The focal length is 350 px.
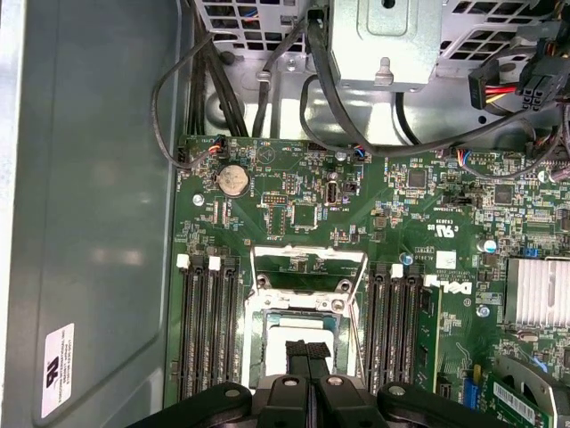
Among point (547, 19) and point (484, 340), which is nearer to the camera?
point (547, 19)

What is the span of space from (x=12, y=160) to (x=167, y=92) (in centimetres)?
14.5

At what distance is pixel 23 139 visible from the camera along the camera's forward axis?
0.107 m

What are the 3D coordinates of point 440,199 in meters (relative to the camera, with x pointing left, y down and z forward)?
(-0.104, -0.013, 0.235)

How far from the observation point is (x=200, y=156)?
0.223 m

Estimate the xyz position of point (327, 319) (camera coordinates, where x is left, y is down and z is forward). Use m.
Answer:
(-0.028, 0.066, 0.231)

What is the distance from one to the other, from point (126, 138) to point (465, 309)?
0.231m

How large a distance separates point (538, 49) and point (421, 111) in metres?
0.093

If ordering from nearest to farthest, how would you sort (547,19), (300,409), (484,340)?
(300,409)
(547,19)
(484,340)

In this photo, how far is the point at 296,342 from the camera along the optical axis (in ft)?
0.529

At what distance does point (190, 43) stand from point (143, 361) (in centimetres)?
20.9

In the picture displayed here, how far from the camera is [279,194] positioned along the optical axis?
0.781ft

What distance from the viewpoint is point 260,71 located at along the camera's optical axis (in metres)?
0.250

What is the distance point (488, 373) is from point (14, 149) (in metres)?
0.256

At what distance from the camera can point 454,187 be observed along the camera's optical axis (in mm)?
235

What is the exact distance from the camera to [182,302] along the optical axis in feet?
0.778

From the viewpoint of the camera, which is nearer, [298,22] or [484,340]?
[298,22]

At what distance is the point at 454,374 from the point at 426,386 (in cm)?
3.7

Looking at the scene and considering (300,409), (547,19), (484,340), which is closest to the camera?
(300,409)

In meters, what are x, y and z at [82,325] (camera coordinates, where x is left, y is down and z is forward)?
(0.084, 0.044, 0.145)

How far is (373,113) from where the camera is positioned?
0.250 m

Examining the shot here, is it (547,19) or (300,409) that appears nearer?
(300,409)

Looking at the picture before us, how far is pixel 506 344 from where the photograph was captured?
233mm
